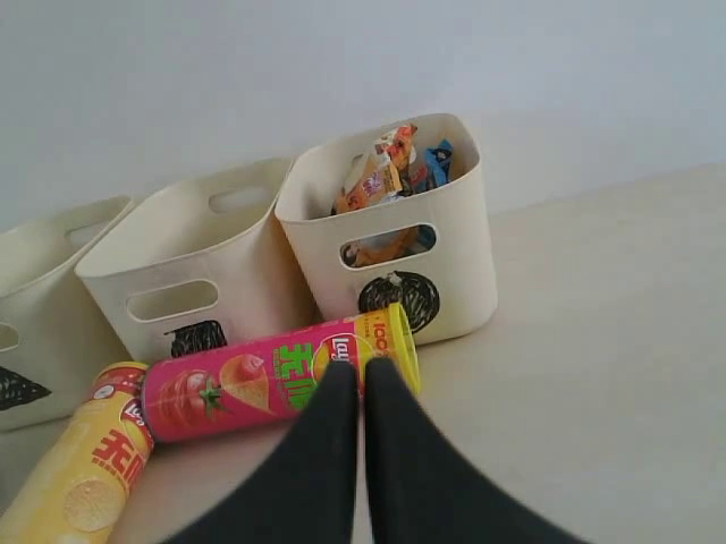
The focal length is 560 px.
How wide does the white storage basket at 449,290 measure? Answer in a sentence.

Width-wise, the white storage basket at 449,290 comes in at 157mm.

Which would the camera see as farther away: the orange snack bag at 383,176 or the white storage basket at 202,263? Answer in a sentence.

In this photo, of the orange snack bag at 383,176 and the white storage basket at 202,263, the more distant one is the orange snack bag.

